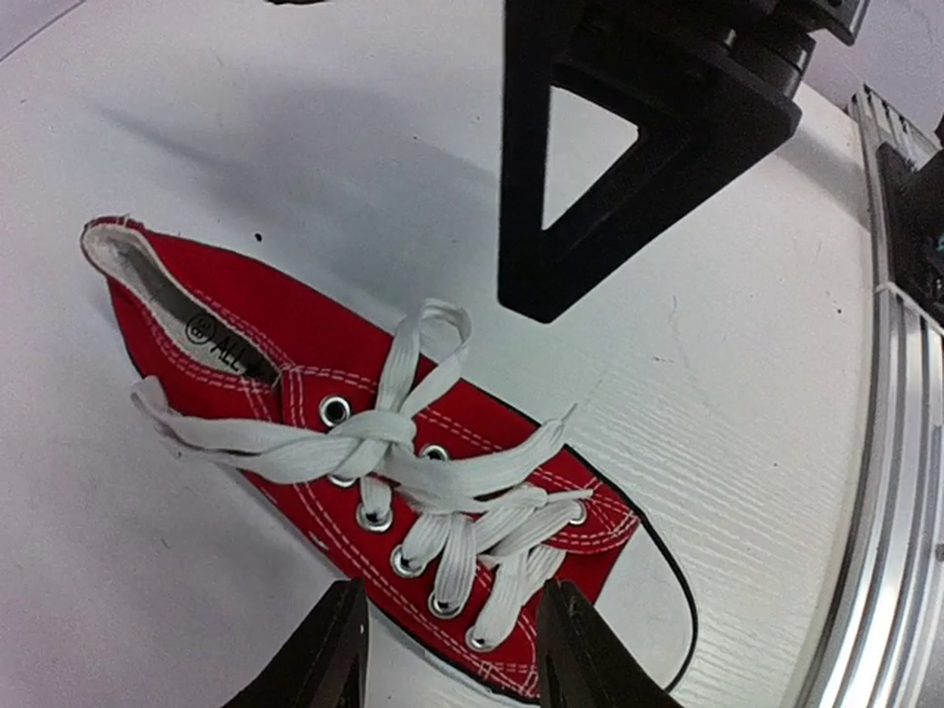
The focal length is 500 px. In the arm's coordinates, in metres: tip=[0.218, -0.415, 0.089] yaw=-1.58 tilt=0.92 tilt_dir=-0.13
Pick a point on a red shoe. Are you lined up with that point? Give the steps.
Red shoe: pixel (450, 502)
Going straight down, the gripper lands at: (442, 594)
Error right in the image ≈ 0.003 m
Error up in the image ≈ 0.026 m
Image right, in the arm's axes = (cos(yaw), sin(yaw)) = (cos(-1.58), sin(-1.58)) = (-0.009, -1.000)
Image up, in the arm's axes = (-sin(yaw), cos(yaw)) = (1.000, -0.009)
Move = error right × image right + error up × image up = 0.003 × (-0.009, -1.000) + 0.026 × (1.000, -0.009) = (0.026, -0.003) m
Goal = tip + move = (0.218, -0.415) + (0.026, -0.003) = (0.244, -0.418) m
Length of the move = √(0.026² + (-0.003)²) = 0.026 m
Lined up (within 0.02 m)? 0.026 ≥ 0.02, so no
